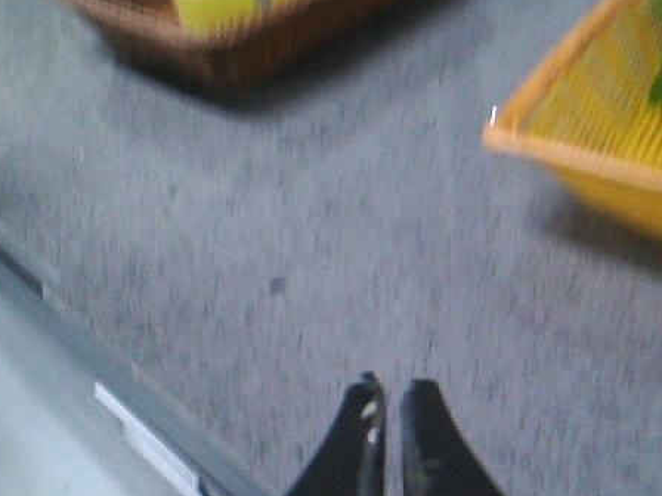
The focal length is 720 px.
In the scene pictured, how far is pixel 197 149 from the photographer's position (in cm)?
49.6

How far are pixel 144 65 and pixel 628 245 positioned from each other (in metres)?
0.42

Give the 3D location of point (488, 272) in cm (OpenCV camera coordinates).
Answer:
(8.0, 1.2, 36.3)

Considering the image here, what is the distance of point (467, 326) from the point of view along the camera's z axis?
0.34 metres

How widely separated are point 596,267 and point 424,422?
280 millimetres

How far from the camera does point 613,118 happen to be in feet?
1.34

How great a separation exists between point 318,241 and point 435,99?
153mm

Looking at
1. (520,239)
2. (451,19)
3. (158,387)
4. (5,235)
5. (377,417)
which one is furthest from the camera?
(451,19)

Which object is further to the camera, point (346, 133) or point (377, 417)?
point (346, 133)

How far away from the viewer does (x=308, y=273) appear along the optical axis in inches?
15.21

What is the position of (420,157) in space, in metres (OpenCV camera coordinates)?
(0.056, -0.056, 0.445)

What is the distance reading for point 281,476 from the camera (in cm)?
30.1

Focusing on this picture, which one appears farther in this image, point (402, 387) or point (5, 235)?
point (5, 235)

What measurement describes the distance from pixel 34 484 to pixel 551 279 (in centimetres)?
99.9

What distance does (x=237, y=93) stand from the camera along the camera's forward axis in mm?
544

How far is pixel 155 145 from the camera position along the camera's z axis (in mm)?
510

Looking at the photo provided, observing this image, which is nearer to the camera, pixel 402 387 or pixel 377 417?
pixel 377 417

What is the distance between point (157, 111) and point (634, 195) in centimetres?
35.8

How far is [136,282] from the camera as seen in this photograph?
1.334 feet

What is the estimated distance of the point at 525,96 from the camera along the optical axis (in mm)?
365

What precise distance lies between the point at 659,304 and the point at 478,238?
97 millimetres

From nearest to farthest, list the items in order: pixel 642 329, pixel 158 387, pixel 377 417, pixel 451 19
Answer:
pixel 377 417 → pixel 642 329 → pixel 158 387 → pixel 451 19

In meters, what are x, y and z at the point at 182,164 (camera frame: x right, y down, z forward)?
(-0.097, -0.055, 0.485)
